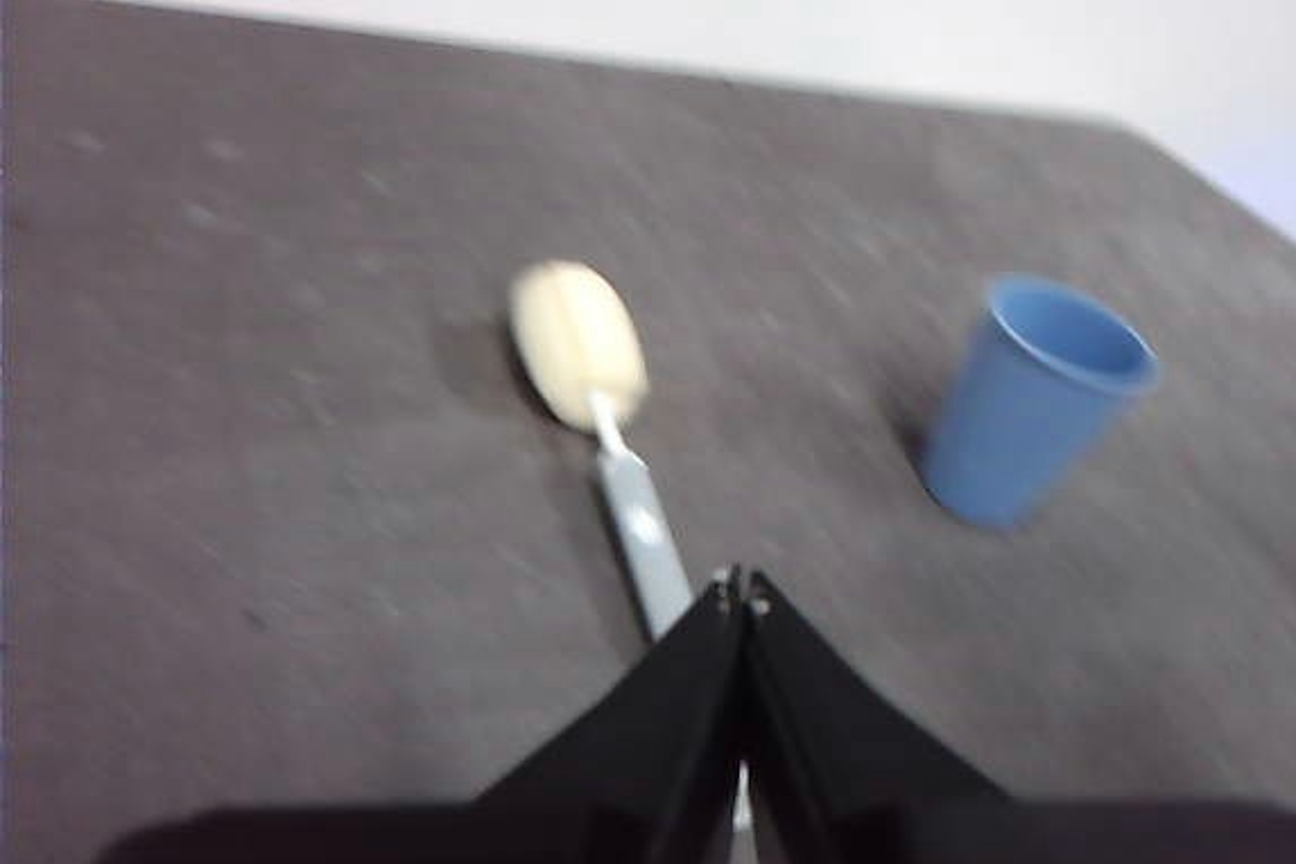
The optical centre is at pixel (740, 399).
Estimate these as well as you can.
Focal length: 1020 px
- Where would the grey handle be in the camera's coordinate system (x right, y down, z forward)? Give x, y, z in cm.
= (-3.1, 7.0, 39.8)
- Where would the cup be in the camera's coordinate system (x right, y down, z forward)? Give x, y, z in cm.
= (13.7, -1.3, 45.1)
